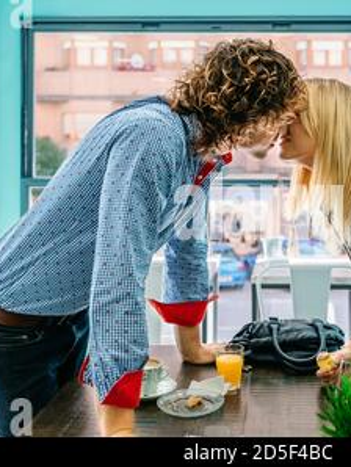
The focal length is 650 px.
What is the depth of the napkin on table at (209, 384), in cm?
108.5
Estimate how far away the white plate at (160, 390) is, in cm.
111.3
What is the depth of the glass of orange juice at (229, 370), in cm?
116.5
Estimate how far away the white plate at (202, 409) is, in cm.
102.5
